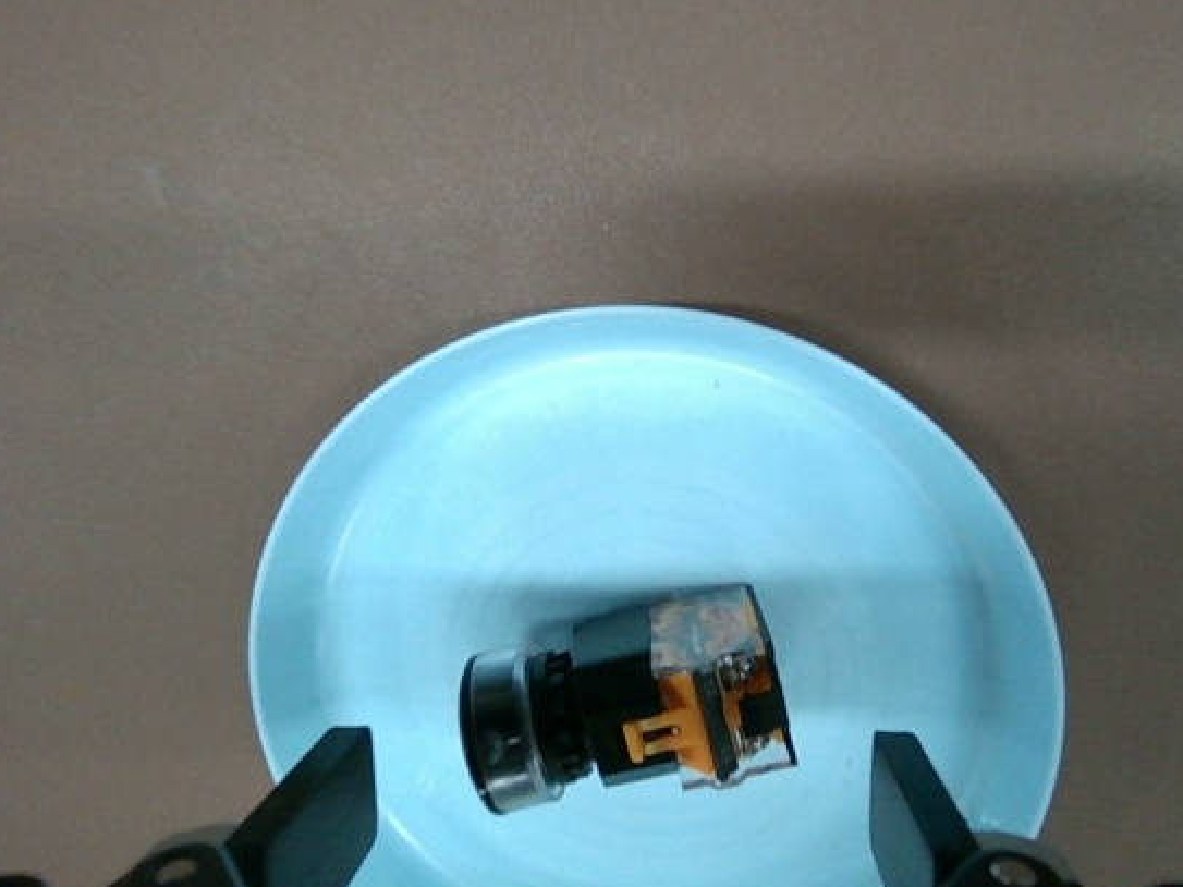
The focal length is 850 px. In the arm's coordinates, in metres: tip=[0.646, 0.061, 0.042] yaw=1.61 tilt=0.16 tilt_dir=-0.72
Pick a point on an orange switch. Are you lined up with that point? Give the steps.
Orange switch: at (637, 698)
Spot straight below the gripper: (628, 758)
Error right in the picture ≈ 0.001 m
Error up in the picture ≈ 0.012 m
Picture right, in the arm's axes = (cos(yaw), sin(yaw)) = (cos(1.61), sin(1.61)) = (-0.039, 0.999)
Picture up, in the arm's axes = (-sin(yaw), cos(yaw)) = (-0.999, -0.039)
Move = error right × picture right + error up × picture up = 0.001 × (-0.039, 0.999) + 0.012 × (-0.999, -0.039) = (-0.012, 0.001) m
Goal = tip + move = (0.646, 0.061) + (-0.012, 0.001) = (0.634, 0.062) m
Length of the move = √((-0.012)² + 0.001²) = 0.012 m
Lined up (within 0.02 m)? 0.012 < 0.02, so yes
